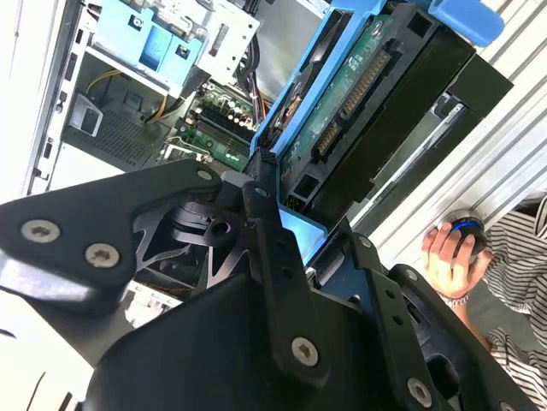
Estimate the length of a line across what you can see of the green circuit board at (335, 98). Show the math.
Real span ≈ 6.9 cm
Opposite edges: (282, 181), (388, 16)
Span in pixels = √((388 - 282)² + (181 - 16)²) = 196 px
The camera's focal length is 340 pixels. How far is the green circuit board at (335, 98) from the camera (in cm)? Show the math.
Depth = focal length × real span / span in pixels = 340 × 6.9 / 196 = 12.0 cm
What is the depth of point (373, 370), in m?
0.074
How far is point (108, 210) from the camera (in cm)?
7.8
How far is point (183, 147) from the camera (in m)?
0.489
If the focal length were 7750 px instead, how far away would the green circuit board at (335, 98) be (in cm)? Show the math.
Depth = focal length × real span / span in pixels = 7750 × 6.9 / 196 = 272.8 cm
